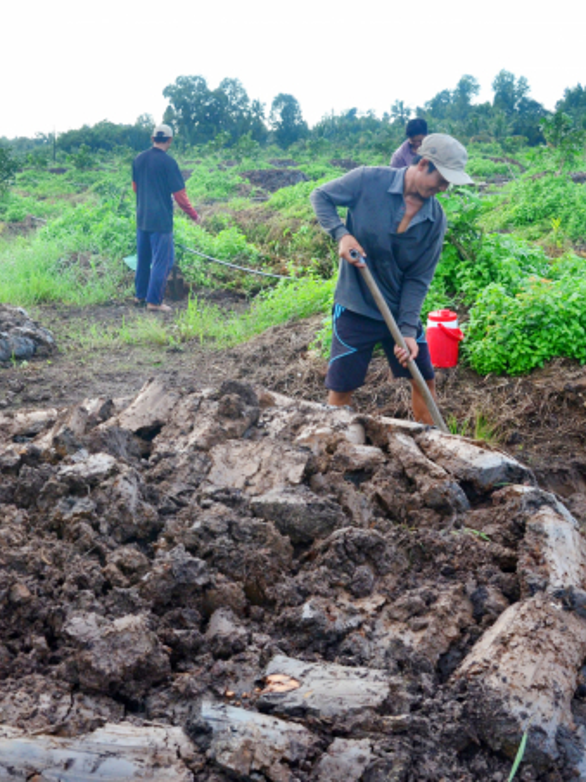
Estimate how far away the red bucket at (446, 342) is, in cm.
480.5
